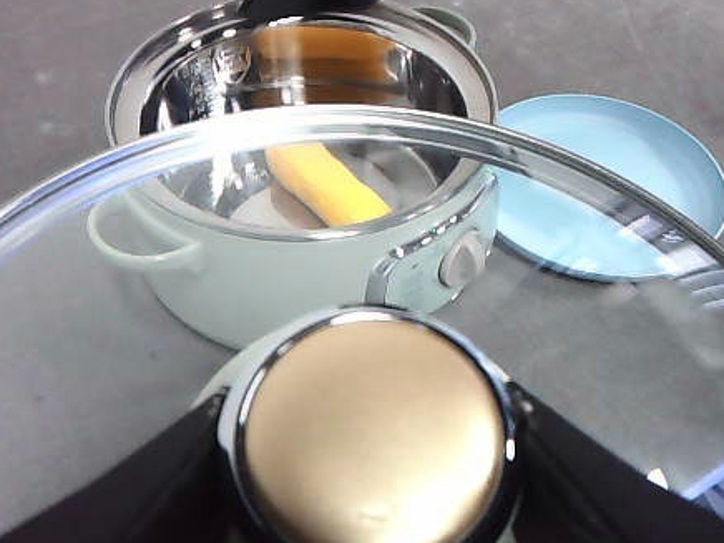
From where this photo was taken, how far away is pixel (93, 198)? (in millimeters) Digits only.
177
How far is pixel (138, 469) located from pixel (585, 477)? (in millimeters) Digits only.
57
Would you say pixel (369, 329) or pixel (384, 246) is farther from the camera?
pixel (384, 246)
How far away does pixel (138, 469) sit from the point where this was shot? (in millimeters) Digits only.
100
